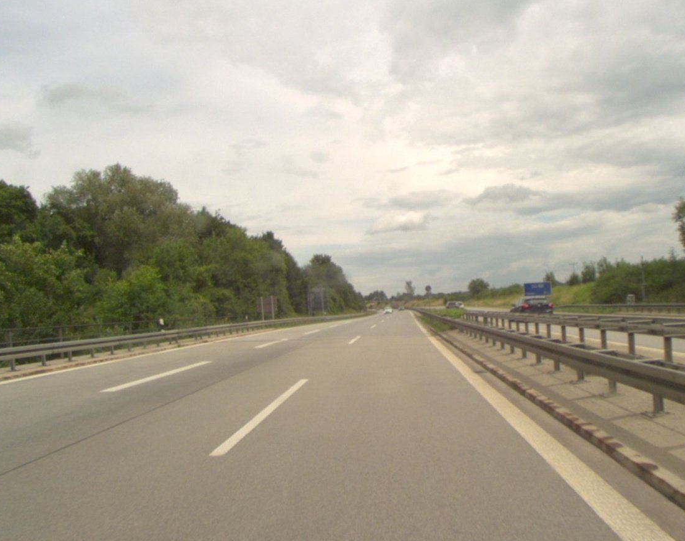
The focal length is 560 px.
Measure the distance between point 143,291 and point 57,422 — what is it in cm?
3551

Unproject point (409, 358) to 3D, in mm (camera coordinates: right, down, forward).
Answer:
(2142, 2769, 17204)

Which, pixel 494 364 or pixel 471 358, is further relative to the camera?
pixel 471 358

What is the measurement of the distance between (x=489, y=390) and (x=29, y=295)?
30.0 metres

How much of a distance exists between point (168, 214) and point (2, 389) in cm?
4627

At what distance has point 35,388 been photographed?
43.3ft

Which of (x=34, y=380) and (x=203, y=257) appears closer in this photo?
(x=34, y=380)

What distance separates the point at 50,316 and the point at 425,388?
3187 cm

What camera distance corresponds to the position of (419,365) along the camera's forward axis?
14.8 meters

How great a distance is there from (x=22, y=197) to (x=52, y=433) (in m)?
52.5

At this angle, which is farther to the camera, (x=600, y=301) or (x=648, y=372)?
(x=600, y=301)

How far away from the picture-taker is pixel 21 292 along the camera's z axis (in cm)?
3531

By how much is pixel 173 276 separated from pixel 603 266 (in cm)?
5436

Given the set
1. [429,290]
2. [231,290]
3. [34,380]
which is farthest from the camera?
[429,290]

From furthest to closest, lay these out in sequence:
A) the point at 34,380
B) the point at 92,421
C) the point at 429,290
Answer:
1. the point at 429,290
2. the point at 34,380
3. the point at 92,421

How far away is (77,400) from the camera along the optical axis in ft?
36.5

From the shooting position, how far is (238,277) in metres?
53.0

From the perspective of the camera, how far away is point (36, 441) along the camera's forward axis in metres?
7.60

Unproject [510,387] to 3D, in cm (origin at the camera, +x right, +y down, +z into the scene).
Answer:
(309, 216, 987)

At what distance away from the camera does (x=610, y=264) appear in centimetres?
7023

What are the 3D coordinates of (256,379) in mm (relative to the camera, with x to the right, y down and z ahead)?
(-1943, 2587, 13134)

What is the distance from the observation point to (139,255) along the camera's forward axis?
5314 cm

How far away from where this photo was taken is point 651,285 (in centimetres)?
4835
